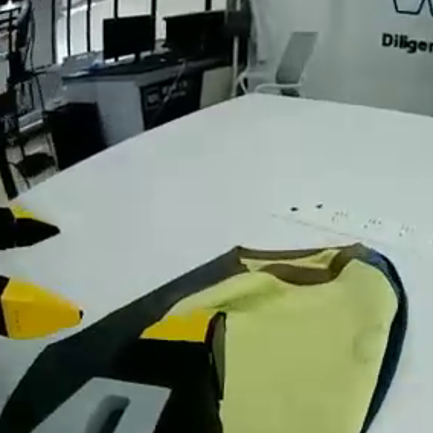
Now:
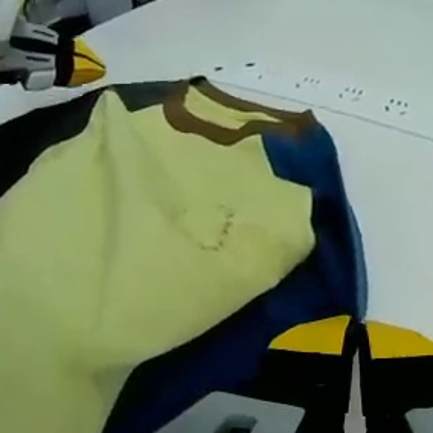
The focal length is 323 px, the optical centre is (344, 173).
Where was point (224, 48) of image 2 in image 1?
[286, 185]
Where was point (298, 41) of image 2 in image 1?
[346, 181]
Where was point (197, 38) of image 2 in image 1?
[255, 172]
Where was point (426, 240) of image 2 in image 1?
out of view
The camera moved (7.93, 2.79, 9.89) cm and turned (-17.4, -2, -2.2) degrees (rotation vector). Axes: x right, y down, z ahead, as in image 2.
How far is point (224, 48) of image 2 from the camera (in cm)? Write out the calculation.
In image 1: (286, 185)
Lens distortion: too large to triangulate
Depth by eye ≈ 35.2 cm
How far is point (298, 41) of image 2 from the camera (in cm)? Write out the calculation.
In image 1: (346, 181)
Lens distortion: too large to triangulate
Depth by eye ≈ 37.3 cm
